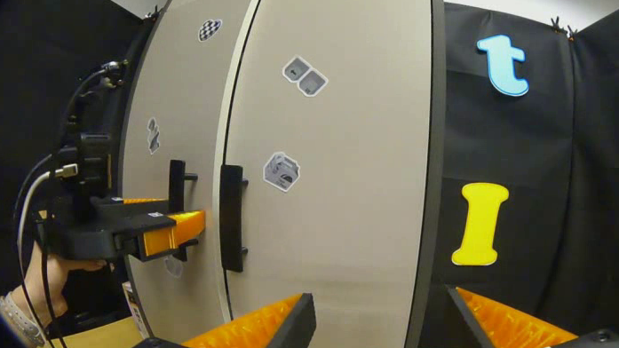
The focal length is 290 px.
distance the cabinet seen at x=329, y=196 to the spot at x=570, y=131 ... 917 millimeters
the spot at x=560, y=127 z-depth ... 645 millimeters
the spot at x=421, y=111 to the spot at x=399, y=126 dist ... 32 millimeters
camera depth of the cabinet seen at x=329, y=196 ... 317 millimeters
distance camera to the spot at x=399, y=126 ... 291 millimeters
